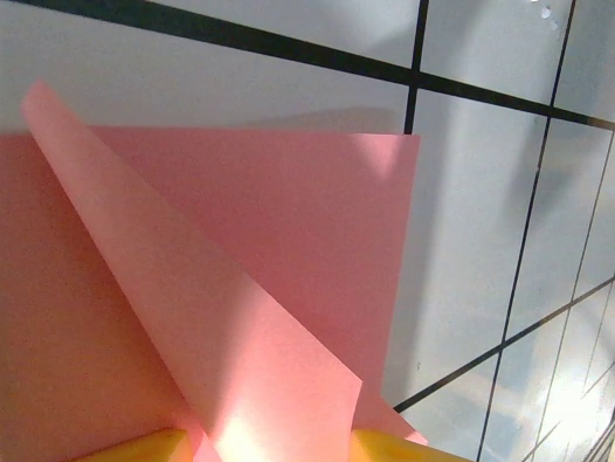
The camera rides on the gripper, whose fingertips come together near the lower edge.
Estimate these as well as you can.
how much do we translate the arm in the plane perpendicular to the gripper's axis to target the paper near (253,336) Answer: 0.3 cm left / 2.8 cm up
